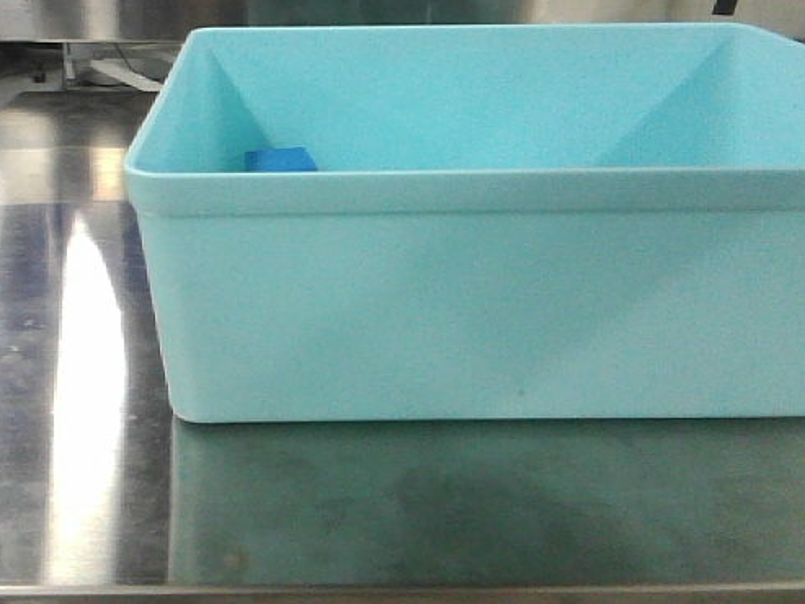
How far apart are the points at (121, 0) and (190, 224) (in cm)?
48.4
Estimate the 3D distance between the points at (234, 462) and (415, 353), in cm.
7.9
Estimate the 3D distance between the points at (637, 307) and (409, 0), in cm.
46.6
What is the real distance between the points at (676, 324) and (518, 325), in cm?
5.4
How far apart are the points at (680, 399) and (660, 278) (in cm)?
5.1
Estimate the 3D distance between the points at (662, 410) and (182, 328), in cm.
17.5
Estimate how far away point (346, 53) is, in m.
0.468
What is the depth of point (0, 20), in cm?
69.1
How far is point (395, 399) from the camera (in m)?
0.285
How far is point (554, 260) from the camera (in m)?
0.264
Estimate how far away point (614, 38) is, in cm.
46.9
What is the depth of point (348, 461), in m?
0.296
